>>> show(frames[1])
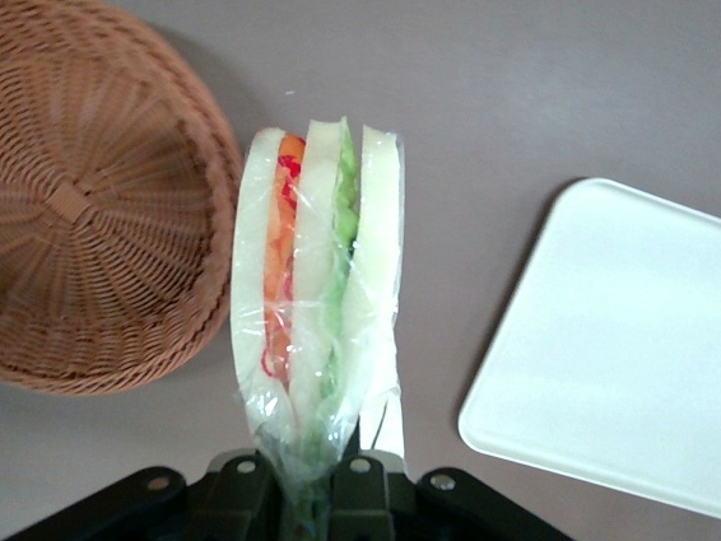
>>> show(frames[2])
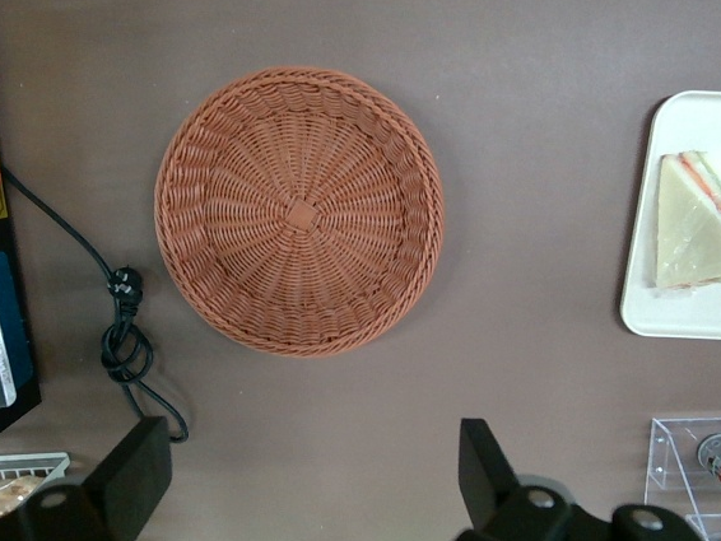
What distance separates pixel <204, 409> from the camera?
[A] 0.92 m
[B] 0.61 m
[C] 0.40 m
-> B
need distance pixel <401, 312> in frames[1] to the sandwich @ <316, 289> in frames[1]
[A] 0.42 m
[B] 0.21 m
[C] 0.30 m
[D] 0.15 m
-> C
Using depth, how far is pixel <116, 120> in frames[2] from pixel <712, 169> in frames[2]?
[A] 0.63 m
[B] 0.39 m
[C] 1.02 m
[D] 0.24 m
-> A
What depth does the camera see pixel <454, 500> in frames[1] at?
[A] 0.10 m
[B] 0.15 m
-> A
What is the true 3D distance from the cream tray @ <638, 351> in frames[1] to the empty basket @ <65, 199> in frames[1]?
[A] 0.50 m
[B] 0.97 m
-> A
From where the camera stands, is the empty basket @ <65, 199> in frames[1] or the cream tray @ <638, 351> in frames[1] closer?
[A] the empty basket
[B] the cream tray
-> A
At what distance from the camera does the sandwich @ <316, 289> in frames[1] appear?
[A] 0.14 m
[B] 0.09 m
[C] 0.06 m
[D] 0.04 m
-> A
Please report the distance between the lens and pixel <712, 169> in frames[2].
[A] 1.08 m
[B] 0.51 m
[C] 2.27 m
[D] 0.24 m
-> B
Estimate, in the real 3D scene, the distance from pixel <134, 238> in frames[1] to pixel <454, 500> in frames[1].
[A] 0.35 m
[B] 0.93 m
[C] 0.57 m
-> A
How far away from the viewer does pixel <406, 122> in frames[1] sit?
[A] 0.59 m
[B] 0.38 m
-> B
